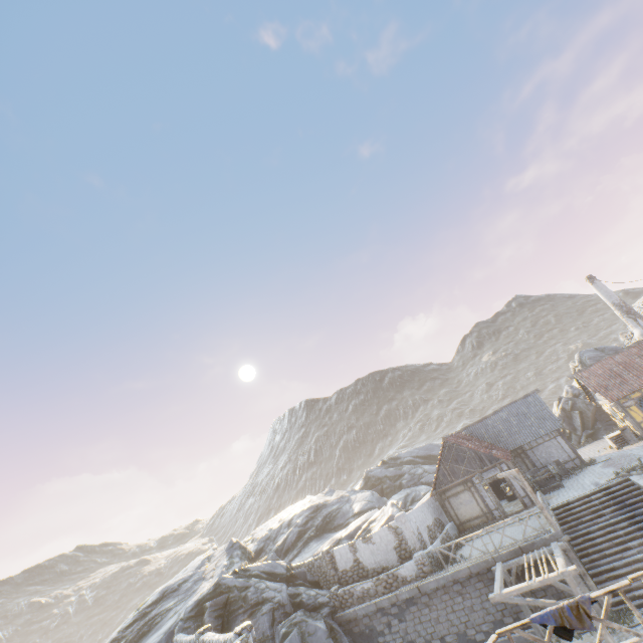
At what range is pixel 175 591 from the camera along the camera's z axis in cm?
2550

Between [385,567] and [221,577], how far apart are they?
35.4ft

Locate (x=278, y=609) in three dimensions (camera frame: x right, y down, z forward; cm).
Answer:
(-257, 1733, 1936)

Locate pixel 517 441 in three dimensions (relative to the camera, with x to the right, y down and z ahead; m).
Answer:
(15.89, 9.72, 26.02)

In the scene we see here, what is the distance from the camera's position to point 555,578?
1270 cm

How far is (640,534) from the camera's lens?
50.6 ft

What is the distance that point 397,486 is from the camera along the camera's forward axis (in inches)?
1544

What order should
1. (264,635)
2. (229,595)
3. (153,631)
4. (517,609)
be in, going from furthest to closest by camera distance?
(153,631), (229,595), (264,635), (517,609)

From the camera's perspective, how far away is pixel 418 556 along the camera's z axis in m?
18.4

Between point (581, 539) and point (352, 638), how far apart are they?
1402cm

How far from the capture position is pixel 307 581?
881 inches

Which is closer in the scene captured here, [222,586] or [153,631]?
[222,586]

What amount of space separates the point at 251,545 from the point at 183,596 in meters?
10.1

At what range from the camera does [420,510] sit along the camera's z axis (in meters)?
21.9

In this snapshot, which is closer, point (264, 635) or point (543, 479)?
point (264, 635)

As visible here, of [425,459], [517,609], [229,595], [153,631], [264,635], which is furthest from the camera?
[425,459]

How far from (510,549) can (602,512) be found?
558 centimetres

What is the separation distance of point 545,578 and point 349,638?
1269 centimetres

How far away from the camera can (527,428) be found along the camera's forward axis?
1030 inches

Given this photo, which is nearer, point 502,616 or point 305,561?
point 502,616

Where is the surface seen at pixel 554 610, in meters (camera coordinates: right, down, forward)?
(5.80, 7.20, 8.02)

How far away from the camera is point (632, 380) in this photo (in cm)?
2419

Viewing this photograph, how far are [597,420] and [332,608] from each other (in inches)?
1168
